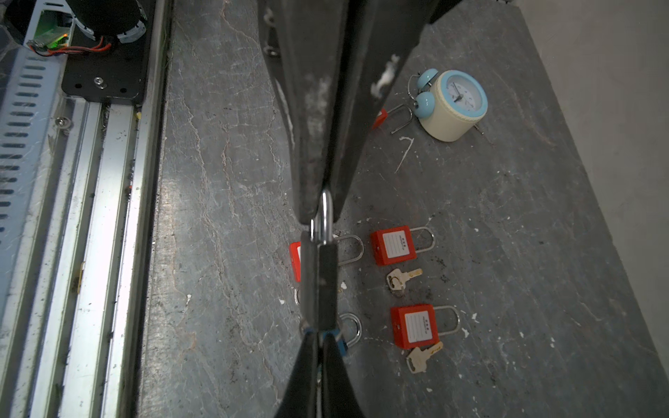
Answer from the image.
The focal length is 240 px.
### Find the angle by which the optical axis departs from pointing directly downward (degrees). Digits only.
24

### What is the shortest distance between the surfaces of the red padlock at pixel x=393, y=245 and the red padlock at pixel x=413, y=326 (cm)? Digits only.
4.5

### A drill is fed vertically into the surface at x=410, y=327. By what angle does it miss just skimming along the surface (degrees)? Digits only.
90

